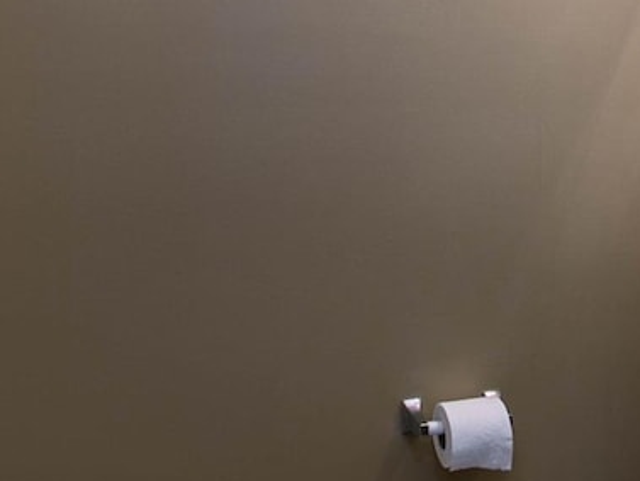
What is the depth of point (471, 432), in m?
1.291
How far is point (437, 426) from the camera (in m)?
1.347
